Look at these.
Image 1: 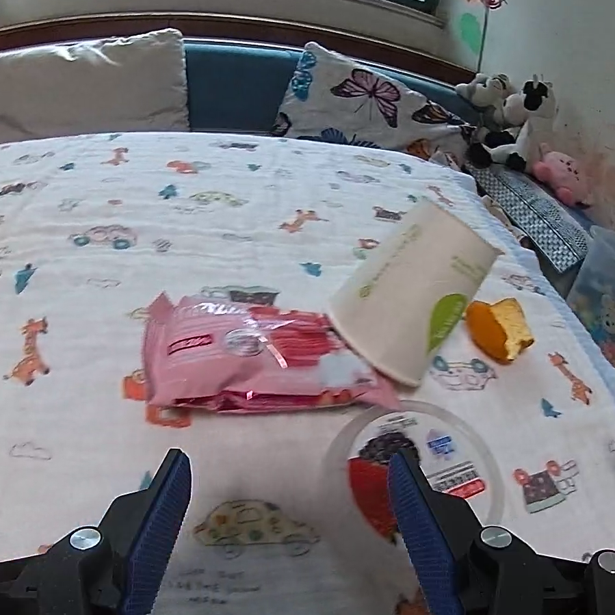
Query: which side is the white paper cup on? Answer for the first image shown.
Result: right
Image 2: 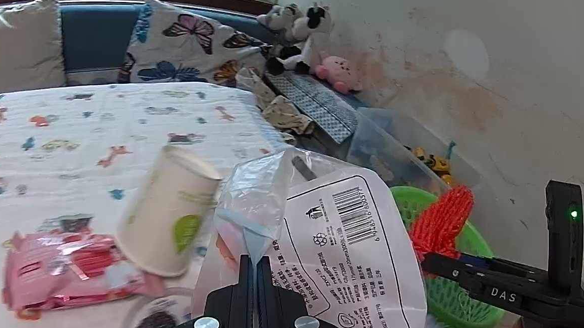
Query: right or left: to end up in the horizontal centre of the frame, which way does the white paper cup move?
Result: right
